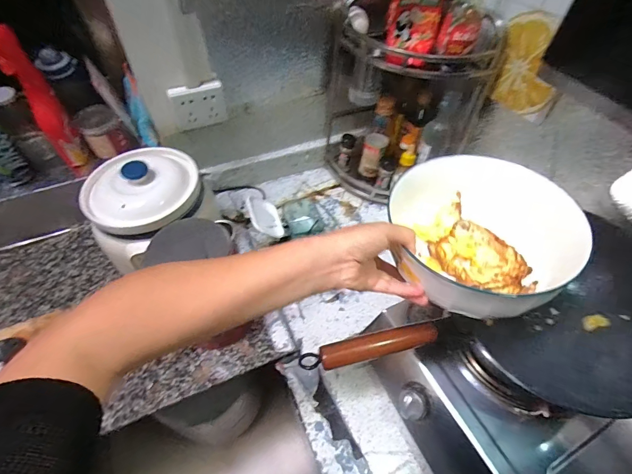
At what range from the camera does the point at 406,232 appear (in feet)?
1.054

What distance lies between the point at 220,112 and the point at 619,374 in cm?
80.0

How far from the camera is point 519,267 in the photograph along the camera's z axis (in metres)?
0.391

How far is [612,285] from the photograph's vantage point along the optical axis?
1.765 feet

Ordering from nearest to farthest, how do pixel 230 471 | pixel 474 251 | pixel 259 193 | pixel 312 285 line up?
1. pixel 312 285
2. pixel 474 251
3. pixel 259 193
4. pixel 230 471

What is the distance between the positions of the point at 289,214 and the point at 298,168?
180mm

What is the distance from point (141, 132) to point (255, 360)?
57.3 centimetres

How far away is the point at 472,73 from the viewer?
0.684 metres

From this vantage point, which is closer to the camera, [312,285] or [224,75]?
[312,285]

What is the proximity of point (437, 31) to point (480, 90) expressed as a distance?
0.524 feet

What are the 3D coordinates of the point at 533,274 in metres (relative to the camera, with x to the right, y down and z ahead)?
(0.245, 0.043, 0.383)

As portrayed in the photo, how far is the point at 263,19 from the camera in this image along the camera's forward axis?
658 mm

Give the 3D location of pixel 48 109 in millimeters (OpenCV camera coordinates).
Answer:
(-535, -255, 684)

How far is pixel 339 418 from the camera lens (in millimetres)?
597

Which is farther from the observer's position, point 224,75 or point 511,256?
point 224,75

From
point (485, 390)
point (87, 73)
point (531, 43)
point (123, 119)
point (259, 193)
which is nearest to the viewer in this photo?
point (485, 390)

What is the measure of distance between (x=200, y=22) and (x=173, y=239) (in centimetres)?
39.4

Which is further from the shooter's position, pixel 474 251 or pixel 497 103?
pixel 497 103

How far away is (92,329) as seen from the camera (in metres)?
0.243

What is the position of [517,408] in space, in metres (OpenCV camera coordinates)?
(0.306, 0.260, 0.517)

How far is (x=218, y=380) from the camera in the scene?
62.5 centimetres

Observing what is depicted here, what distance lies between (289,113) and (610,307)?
0.746m

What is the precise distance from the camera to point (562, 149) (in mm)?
627
